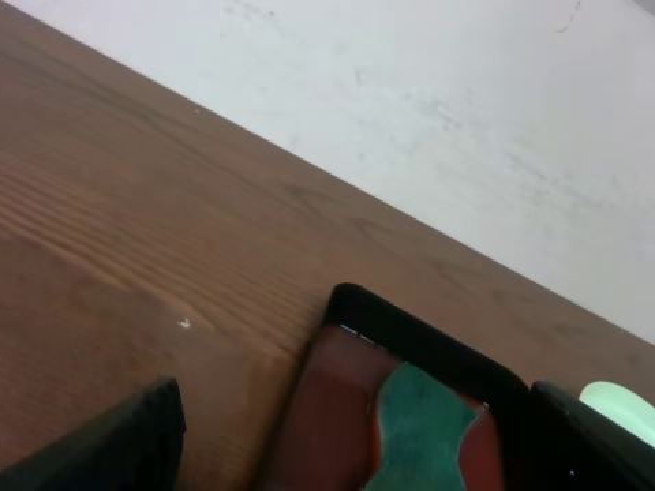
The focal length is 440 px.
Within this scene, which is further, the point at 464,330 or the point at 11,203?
the point at 464,330

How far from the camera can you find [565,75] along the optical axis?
50.8 centimetres

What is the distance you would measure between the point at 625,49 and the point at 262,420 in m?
0.553

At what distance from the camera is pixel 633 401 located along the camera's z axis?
419 millimetres

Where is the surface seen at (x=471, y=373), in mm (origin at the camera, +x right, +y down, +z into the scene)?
(117, 103, 352)

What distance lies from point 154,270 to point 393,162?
0.359 meters

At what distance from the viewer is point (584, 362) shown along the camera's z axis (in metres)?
0.532

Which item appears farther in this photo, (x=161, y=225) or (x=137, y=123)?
(x=137, y=123)

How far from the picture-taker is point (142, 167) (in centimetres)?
41.9

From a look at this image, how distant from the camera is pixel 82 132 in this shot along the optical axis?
416mm

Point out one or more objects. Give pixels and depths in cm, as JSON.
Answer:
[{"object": "sponge", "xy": [426, 423], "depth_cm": 28.9}]

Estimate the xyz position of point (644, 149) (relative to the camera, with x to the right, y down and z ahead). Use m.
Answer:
(0.408, -0.124, 0.541)

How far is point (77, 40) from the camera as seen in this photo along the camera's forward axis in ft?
1.821

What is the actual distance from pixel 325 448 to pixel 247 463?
1.90 inches

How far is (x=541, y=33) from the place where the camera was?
489mm

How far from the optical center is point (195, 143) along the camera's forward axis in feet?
1.635

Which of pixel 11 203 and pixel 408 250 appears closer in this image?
pixel 11 203

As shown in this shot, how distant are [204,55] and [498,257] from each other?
1.585ft
